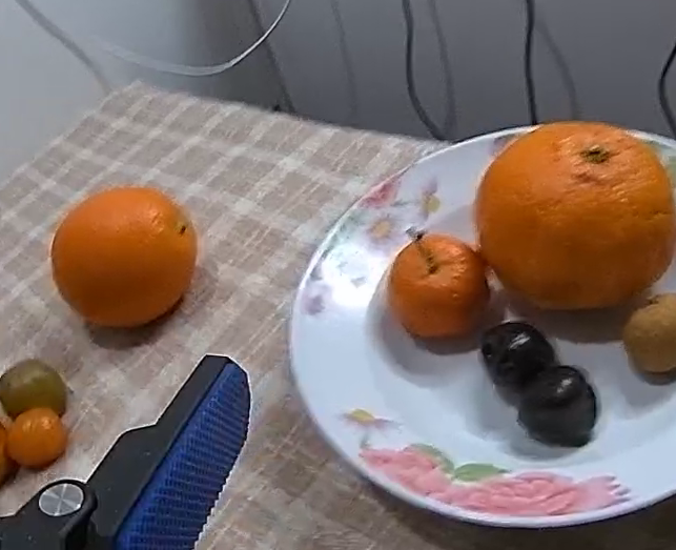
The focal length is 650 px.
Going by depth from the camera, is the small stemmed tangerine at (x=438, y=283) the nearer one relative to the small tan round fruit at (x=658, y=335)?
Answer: No.
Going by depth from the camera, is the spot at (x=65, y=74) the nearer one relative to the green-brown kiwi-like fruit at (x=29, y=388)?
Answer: No.
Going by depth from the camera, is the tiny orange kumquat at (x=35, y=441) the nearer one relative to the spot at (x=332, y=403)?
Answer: No.
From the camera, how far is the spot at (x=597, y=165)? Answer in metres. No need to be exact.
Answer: Roughly 0.20 m.
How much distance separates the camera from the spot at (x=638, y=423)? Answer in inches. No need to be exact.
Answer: Roughly 7 in.
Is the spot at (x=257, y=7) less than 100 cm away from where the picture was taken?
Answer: Yes.
